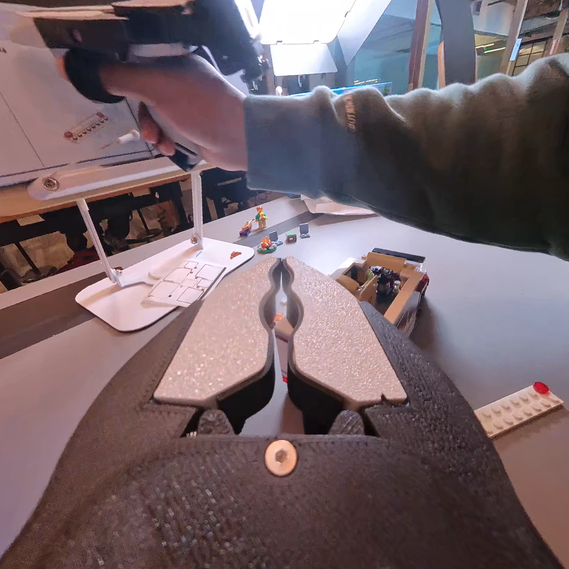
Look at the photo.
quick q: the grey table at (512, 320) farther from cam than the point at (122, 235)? no
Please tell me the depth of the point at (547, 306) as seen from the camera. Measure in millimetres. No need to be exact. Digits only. 259
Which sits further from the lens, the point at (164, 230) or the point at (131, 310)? point at (164, 230)
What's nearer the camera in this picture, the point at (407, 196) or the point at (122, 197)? point at (407, 196)
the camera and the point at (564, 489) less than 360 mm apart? yes
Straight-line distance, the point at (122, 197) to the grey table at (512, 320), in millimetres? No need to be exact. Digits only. 1756
